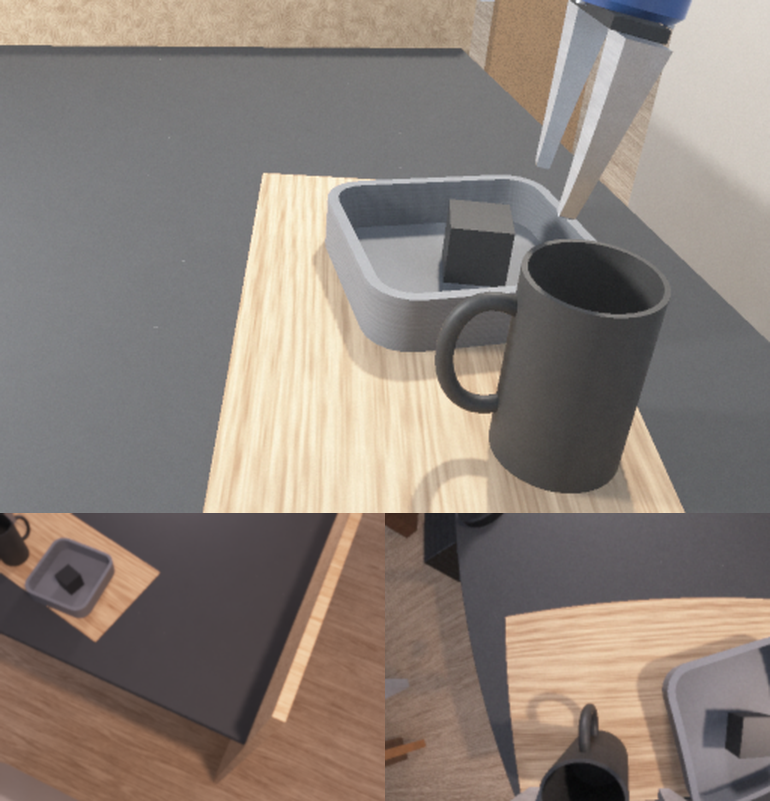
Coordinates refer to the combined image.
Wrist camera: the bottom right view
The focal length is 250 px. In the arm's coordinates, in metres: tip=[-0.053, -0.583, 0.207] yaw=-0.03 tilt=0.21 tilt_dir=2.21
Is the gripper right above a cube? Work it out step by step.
Cube: pixel (750, 734)
Spot straight below the gripper: (612, 739)
Gap right in the picture ≈ 0.150 m
Gap up in the picture ≈ 0.016 m
Picture right, in the arm's axes = (cos(yaw), sin(yaw)) = (cos(-0.03), sin(-0.03)) = (1.000, -0.030)
Picture up, in the arm's axes = (-sin(yaw), cos(yaw)) = (0.030, 1.000)
Move = gap right × picture right + gap up × picture up = 0.150 × (1.000, -0.030) + 0.016 × (0.030, 1.000) = (0.150, 0.011) m
New position = tip + move = (-0.053, -0.583) + (0.150, 0.011) = (0.097, -0.572) m
Distance to move = √(0.150² + 0.011²) = 0.150 m
Lined up (within 0.02 m)? 0.150 ≥ 0.02, so no
